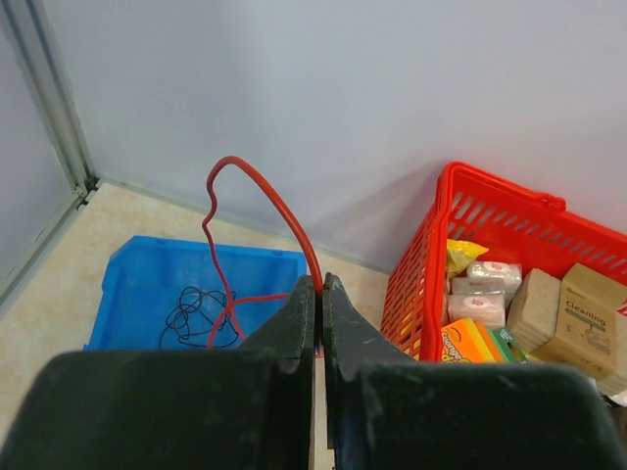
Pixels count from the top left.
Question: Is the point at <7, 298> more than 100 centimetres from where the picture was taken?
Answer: Nope.

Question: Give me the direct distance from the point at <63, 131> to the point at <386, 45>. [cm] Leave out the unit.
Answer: 43.9

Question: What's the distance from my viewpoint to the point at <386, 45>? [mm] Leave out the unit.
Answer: 367

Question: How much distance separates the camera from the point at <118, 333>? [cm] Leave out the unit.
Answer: 47.0

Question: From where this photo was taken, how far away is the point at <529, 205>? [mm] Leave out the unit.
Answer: 464

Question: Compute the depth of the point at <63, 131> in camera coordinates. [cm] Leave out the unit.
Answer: 51.4

